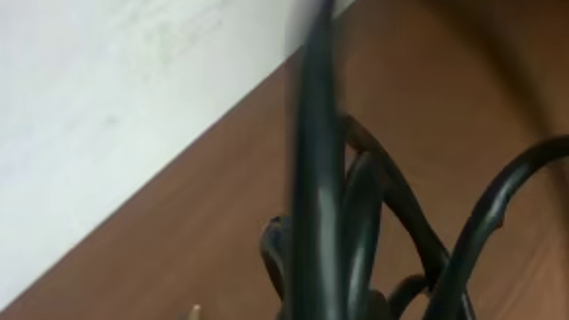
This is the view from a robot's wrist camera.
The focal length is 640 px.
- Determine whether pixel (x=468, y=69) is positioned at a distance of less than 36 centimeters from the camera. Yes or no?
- no
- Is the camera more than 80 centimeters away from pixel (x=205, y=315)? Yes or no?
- no
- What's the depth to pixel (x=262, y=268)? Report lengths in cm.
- approx. 63.0 centimeters
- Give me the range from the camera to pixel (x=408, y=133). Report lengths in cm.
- approx. 70.1 centimeters
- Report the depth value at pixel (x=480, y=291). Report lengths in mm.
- approx. 551 millimeters
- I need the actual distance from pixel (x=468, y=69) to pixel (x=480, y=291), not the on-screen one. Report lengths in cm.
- approx. 30.2 centimeters
